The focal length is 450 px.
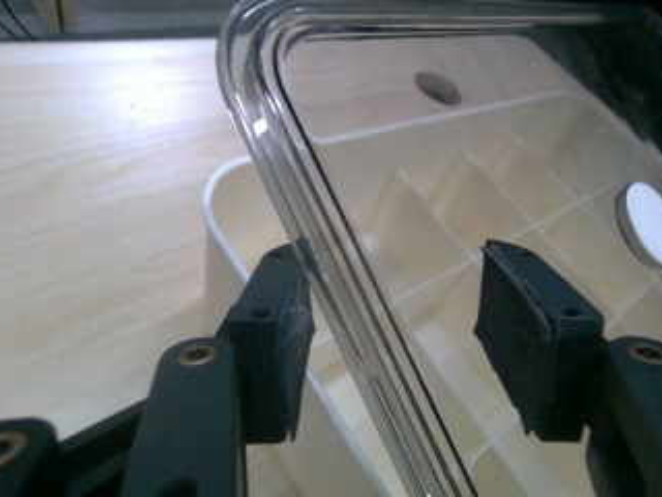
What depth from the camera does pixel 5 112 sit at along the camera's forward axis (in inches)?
9.58

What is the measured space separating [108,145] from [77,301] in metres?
0.097

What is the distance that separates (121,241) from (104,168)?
4.8 cm

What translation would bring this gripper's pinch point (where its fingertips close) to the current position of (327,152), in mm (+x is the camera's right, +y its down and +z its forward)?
(-17, -49, 79)

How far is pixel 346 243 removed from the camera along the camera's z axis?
0.095 meters

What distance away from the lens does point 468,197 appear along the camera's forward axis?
0.889ft

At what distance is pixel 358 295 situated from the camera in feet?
0.309

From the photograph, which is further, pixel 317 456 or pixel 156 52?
pixel 156 52

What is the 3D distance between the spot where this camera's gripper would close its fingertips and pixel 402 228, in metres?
0.133

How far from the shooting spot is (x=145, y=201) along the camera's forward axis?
23.6 cm

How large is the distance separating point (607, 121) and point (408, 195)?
175 mm

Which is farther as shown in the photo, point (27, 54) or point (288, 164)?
point (27, 54)

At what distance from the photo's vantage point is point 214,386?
0.064 meters

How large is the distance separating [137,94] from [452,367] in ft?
0.804

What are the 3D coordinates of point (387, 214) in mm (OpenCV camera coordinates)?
(32, -19, 248)

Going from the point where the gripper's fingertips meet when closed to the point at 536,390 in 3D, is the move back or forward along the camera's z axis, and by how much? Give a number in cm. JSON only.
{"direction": "back", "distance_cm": 3.8}

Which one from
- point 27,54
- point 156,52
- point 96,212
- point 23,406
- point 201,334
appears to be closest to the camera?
point 23,406

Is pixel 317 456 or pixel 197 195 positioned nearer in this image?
pixel 317 456

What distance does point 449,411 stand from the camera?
0.560ft

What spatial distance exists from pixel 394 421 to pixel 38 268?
17.9cm

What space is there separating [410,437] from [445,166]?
0.210m

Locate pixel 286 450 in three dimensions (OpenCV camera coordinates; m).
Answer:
(-0.017, 0.076, 0.170)

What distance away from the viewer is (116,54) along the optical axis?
0.298 meters

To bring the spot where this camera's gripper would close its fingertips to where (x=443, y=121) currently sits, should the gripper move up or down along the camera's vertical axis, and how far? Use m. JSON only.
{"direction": "up", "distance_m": 0.074}

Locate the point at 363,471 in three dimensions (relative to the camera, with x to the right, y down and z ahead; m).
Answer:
(0.008, 0.054, 0.108)

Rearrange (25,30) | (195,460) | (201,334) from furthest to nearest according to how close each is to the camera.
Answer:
(25,30)
(201,334)
(195,460)

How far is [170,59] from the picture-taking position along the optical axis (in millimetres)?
312
